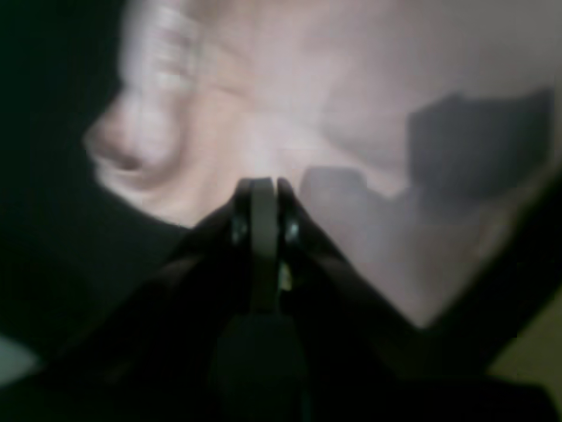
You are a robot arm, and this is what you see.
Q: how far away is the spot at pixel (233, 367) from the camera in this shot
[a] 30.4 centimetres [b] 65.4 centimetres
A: a
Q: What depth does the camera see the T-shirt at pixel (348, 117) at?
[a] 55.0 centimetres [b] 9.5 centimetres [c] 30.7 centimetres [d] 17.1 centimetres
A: d
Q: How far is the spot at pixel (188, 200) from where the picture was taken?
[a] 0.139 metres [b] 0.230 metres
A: b
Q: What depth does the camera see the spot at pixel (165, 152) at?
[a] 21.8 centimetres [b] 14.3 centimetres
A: a
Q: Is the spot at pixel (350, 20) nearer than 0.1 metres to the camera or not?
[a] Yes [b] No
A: b
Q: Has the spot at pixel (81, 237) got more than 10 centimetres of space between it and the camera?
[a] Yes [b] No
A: a
